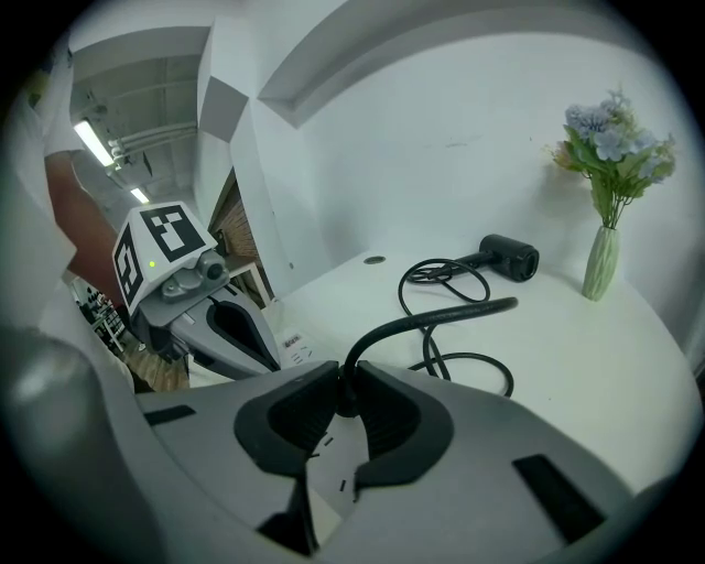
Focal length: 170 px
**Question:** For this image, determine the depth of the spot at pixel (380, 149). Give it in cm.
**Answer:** 43.6 cm

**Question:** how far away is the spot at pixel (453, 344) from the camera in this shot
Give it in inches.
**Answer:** 7.3 in

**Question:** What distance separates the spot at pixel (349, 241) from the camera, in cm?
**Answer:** 68.7 cm

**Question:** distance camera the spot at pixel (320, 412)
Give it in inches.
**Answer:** 3.1 in

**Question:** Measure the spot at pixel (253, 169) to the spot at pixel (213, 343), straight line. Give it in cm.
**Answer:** 77.7 cm

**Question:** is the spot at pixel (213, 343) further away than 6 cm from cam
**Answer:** yes

